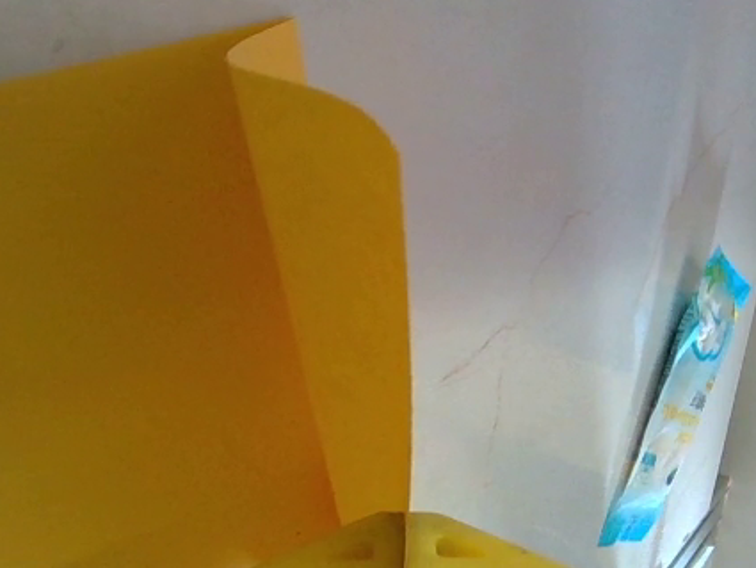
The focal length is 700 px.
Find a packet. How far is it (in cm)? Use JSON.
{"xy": [678, 406], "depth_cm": 38.8}
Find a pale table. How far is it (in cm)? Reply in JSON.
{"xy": [571, 113], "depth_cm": 23.5}
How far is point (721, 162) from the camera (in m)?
0.404
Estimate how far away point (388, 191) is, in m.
0.112
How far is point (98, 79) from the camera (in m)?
0.105
